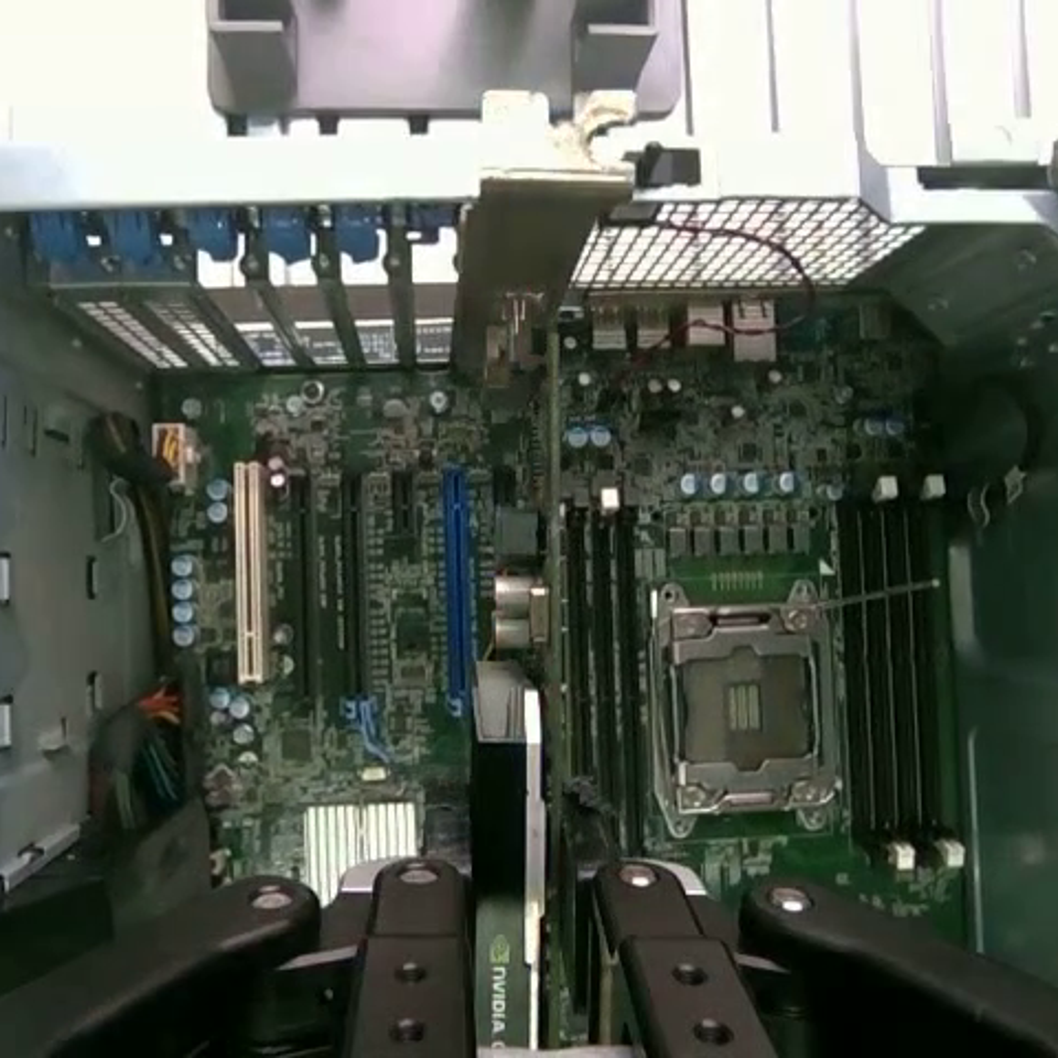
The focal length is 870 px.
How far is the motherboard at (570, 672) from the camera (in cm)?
36.0
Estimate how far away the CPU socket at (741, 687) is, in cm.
35.6
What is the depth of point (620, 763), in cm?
35.6
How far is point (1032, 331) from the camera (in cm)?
29.5
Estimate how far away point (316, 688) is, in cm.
35.0
